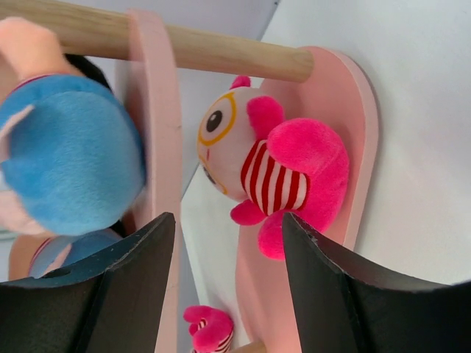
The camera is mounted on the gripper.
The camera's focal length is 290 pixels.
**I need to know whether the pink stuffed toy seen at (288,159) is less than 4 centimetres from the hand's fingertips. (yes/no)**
No

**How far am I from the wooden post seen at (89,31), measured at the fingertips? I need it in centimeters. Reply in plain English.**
Distance from the fingertips to the wooden post seen at (89,31): 14.7 centimetres.

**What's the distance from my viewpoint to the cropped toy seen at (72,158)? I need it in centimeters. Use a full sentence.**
The estimated depth of the cropped toy seen at (72,158) from the camera is 13.1 centimetres.

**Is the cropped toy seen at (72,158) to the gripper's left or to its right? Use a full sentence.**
To grasp the cropped toy seen at (72,158), the jaws have to slide left.

